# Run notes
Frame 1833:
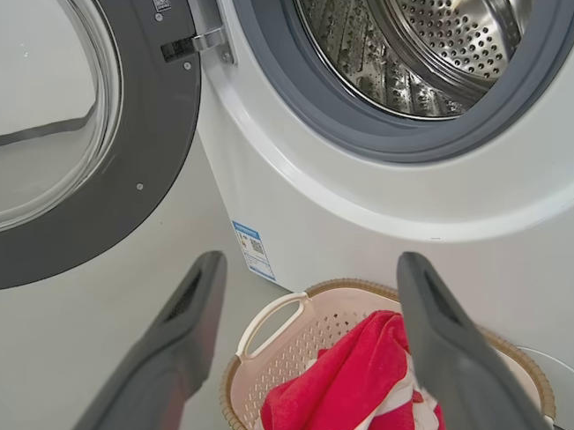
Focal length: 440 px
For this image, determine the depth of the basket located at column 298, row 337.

0.530 m.

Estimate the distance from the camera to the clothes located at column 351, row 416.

0.388 m.

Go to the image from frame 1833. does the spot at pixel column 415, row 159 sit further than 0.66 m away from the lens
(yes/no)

No.

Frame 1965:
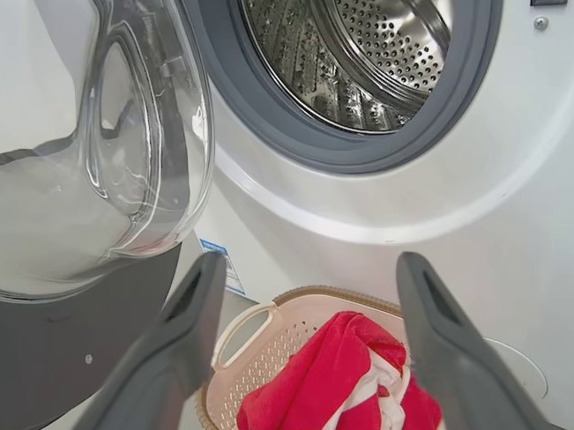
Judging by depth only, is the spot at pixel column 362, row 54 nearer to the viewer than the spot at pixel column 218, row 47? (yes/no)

No.

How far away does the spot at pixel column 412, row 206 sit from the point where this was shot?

0.436 m.

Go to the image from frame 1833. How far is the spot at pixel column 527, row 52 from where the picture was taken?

0.283 m.

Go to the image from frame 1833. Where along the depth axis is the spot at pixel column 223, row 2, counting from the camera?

0.464 m.

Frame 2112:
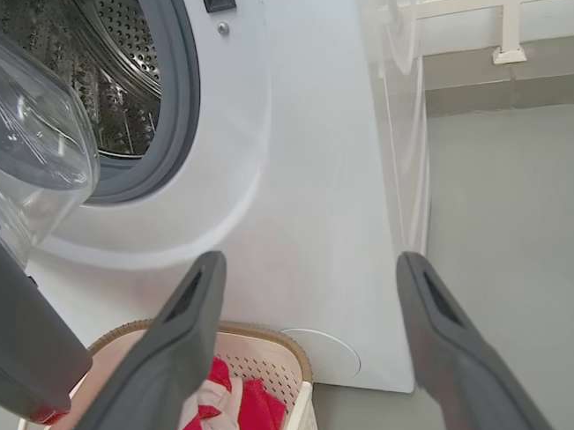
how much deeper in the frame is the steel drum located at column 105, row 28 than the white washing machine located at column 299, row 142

0.346 m.

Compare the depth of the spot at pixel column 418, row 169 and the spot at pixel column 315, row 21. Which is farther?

The spot at pixel column 418, row 169.

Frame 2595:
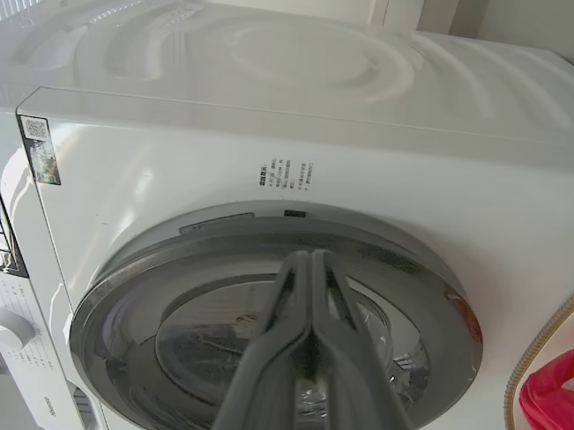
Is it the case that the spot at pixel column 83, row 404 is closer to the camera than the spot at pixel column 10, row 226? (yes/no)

No.

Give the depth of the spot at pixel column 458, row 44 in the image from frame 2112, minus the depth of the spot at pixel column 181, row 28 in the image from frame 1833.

0.618 m.

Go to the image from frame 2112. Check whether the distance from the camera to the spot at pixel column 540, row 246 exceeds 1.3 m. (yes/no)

No.

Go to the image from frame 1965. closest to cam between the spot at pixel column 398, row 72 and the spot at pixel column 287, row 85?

The spot at pixel column 287, row 85.

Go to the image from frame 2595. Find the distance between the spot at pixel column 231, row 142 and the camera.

0.374 m.

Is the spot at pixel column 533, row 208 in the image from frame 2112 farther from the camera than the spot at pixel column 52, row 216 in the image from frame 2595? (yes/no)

Yes.

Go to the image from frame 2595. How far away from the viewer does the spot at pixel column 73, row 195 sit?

0.415 m.

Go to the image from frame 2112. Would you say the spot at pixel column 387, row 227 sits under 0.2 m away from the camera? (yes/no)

No.

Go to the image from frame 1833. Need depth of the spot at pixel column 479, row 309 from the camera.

0.432 m.

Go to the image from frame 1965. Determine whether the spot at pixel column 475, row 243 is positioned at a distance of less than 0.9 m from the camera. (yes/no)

Yes.

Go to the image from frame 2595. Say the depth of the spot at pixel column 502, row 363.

0.568 m.

